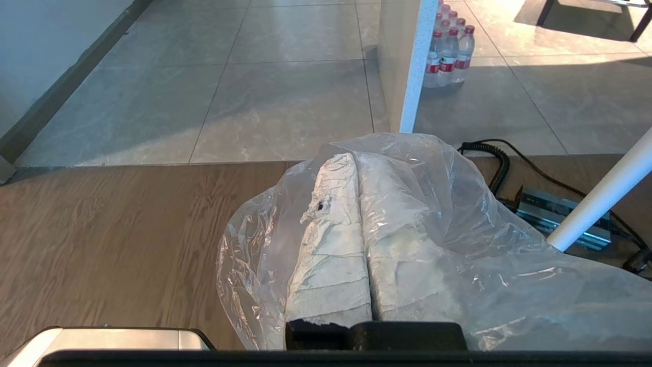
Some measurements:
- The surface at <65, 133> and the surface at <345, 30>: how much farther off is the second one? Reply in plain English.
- Along the depth axis, the surface at <345, 30> lies beyond the surface at <65, 133> by 0.45 meters.
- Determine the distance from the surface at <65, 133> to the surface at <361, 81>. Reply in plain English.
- Measured in 3D, the distance from the surface at <65, 133> to the surface at <361, 81> is 1.11 meters.
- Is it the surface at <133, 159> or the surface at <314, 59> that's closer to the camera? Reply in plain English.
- The surface at <133, 159> and the surface at <314, 59> differ in depth, and the closer of them is the surface at <133, 159>.
